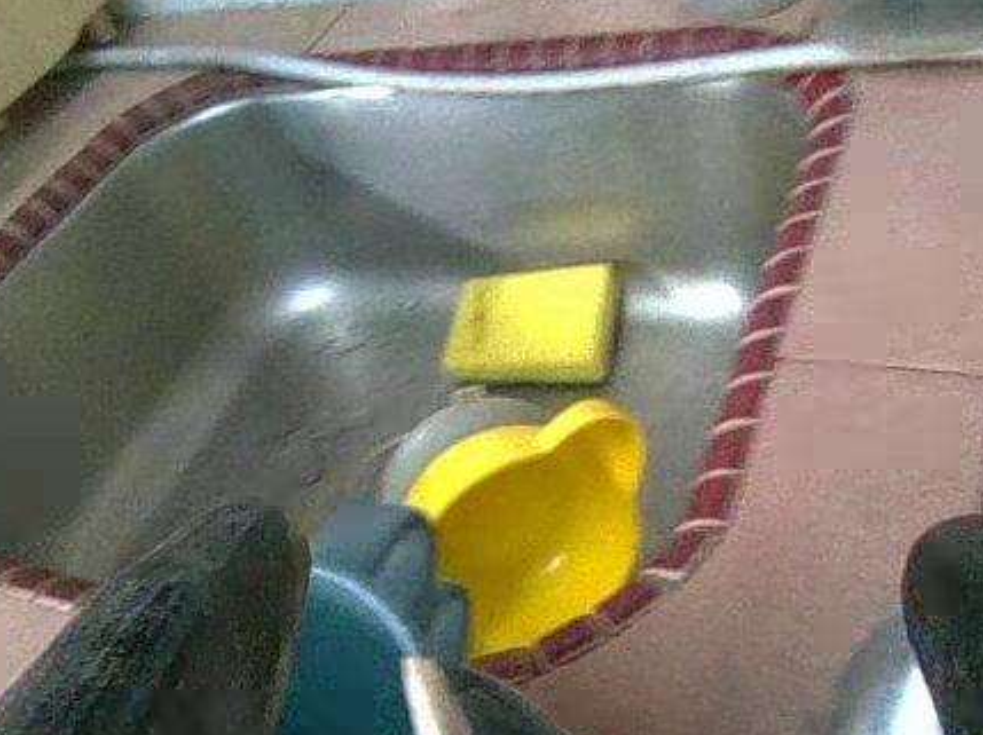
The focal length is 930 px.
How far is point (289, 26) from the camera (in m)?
0.545
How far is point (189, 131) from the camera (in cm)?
52.9
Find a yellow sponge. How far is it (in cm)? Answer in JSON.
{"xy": [528, 328], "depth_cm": 51.8}
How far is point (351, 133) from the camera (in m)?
0.513
